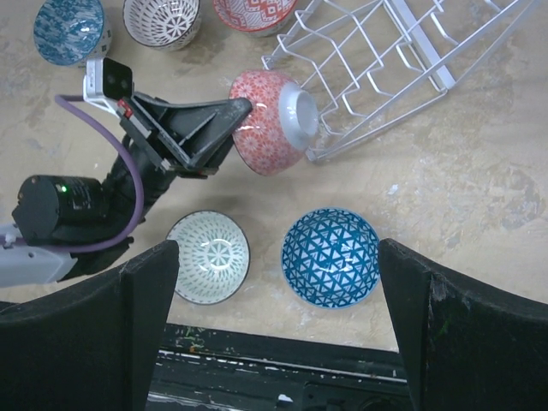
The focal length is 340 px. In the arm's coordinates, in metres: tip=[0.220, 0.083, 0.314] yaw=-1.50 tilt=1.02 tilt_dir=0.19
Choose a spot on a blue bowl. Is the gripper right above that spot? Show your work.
Blue bowl: pixel (330, 248)
Spot straight below the gripper: (324, 247)
Offset right in the picture ≈ 0.007 m
Offset up in the picture ≈ -0.002 m
Picture right, in the arm's axes = (cos(yaw), sin(yaw)) = (cos(-1.50), sin(-1.50)) = (0.071, -0.997)
Picture up, in the arm's axes = (-sin(yaw), cos(yaw)) = (0.997, 0.071)
Move = offset right × picture right + offset up × picture up = 0.007 × (0.071, -0.997) + (-0.002) × (0.997, 0.071) = (-0.001, -0.007) m
New position = tip + move = (0.220, 0.083) + (-0.001, -0.007) = (0.219, 0.076) m
Distance to move = √((-0.001)² + (-0.007)²) = 0.007 m
Lined up (within 0.02 m)? 0.007 < 0.02, so yes
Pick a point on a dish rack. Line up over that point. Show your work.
Dish rack: pixel (400, 64)
Spot straight below the gripper: (324, 247)
Offset right in the picture ≈ 0.107 m
Offset up in the picture ≈ 0.240 m
Picture right, in the arm's axes = (cos(yaw), sin(yaw)) = (cos(-1.50), sin(-1.50)) = (0.071, -0.997)
Picture up, in the arm's axes = (-sin(yaw), cos(yaw)) = (0.997, 0.071)
Move = offset right × picture right + offset up × picture up = 0.107 × (0.071, -0.997) + 0.240 × (0.997, 0.071) = (0.247, -0.090) m
New position = tip + move = (0.220, 0.083) + (0.247, -0.090) = (0.467, -0.007) m
Distance to move = √(0.247² + (-0.090)²) = 0.263 m
Lined up already (within 0.02 m)? 0.263 ≥ 0.02, so no
